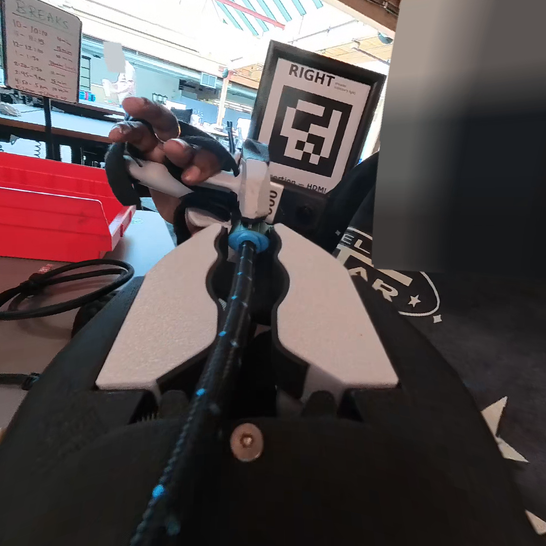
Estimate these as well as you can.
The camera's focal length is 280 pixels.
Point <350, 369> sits 0.069 m from the camera.
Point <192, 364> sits 0.068 m from the camera.
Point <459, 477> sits 0.055 m from the camera.
